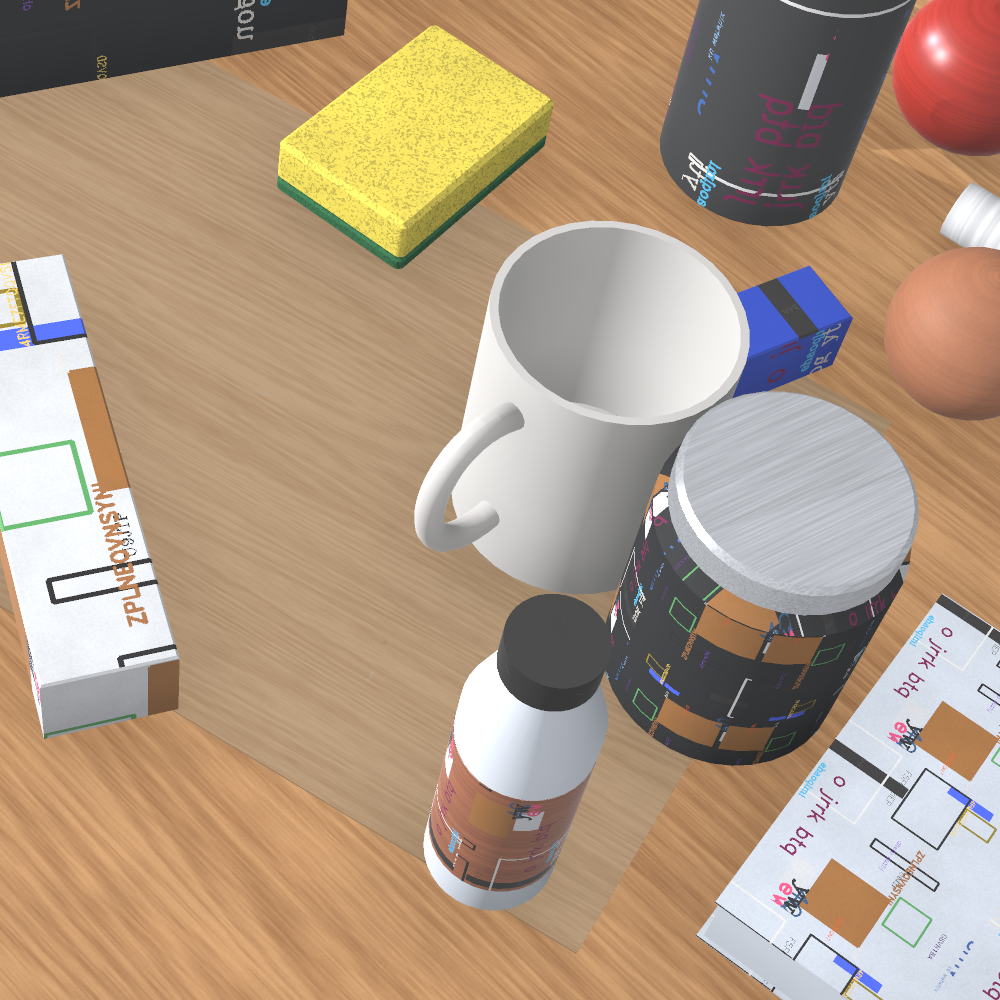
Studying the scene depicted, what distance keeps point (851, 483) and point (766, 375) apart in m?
0.156

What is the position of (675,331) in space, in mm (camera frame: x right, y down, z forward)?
(62, -60, 705)

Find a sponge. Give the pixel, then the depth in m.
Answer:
(414,145), 0.791 m

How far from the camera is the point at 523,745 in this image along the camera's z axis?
21.89 inches

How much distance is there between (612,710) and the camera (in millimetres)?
687

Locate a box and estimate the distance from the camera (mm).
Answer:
(72,520), 658 mm

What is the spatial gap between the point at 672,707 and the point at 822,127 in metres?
0.257

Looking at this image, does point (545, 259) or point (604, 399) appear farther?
point (604, 399)

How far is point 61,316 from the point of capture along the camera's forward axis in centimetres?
70.6

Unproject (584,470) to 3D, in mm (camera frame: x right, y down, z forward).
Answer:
(28, -10, 651)

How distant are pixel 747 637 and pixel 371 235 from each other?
0.259 meters

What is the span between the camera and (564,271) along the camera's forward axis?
692 millimetres

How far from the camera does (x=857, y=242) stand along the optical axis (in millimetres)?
834

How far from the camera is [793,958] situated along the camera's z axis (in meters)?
0.614

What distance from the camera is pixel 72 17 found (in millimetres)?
791

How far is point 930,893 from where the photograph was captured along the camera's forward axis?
63.4 centimetres

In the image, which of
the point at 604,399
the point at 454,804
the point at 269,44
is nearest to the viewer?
the point at 454,804

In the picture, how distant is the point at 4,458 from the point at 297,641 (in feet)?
0.382

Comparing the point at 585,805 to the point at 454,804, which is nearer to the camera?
the point at 454,804
